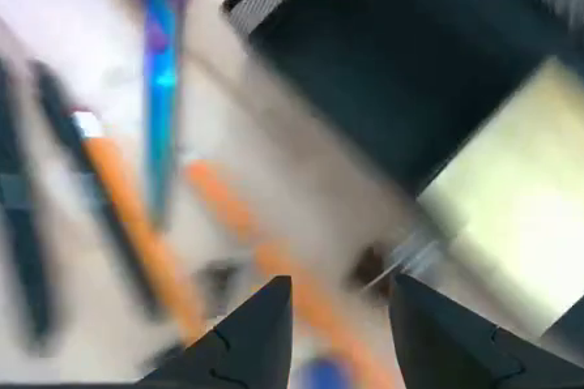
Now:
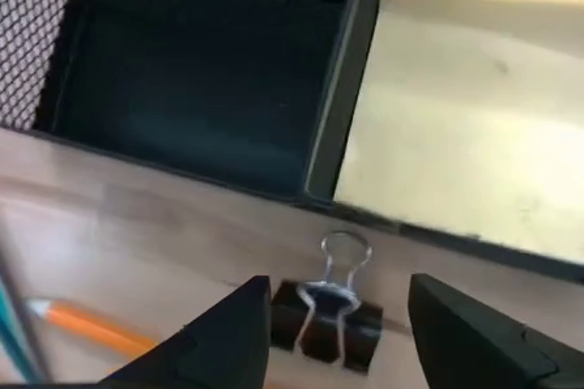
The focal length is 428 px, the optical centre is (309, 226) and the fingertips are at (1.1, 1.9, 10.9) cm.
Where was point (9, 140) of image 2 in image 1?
[222, 34]
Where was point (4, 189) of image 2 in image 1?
[199, 65]
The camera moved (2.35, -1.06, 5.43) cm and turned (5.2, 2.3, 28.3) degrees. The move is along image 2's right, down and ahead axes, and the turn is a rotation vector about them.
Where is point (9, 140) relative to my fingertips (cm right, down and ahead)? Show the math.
Match in image 1: (222, 34)
Lens distortion: small
Without the rotation = (222, 34) rotated by (-5.2, -2.3, -28.3) degrees = (137, 142)
Shift in x = 137 - 9 = 128 px
Pixels from centre = 137 - 309 = -172 px
Depth = (focal length * move right - pixels from centre * move ahead) / shift = (428 * 2.35 - (-172) * 5.43) / 128 = (1005.8 - (-933.96)) / 128 = 1939.76 / 128 = 15.2 cm
Right of the camera: about -10.8 cm
Down from the camera: about -3.1 cm
Offset = (right, down, depth) - fingertips = (-10.8, -3.1, 15.2) - (1.1, 1.9, 10.9) = (-11.9, -5.0, 4.3) cm
Would closing now pinch that exact spot? no
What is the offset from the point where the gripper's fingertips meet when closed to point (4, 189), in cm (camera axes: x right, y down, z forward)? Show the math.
Match in image 1: (199, 65)
Lens distortion: small
Without the rotation = (199, 65) rotated by (-5.2, -2.3, -28.3) degrees = (130, 179)
Shift in x = 130 - 4 = 126 px
Pixels from centre = 130 - 309 = -179 px
Depth = (focal length * move right - pixels from centre * move ahead) / shift = (428 * 2.35 - (-179) * 5.43) / 126 = (1005.8 - (-971.97)) / 126 = 1977.77 / 126 = 15.7 cm
Right of the camera = (x - centre x) * depth / focal length = (4 - 309) * 15.7 / 428 = -11.2 cm
Down from the camera = (y - centre y) * depth / focal length = (189 - 226) * 15.7 / 428 = -1.4 cm
Offset = (right, down, depth) - fingertips = (-11.2, -1.4, 15.7) - (1.1, 1.9, 10.9) = (-12.3, -3.3, 4.8) cm
Would closing now pinch that exact spot? no
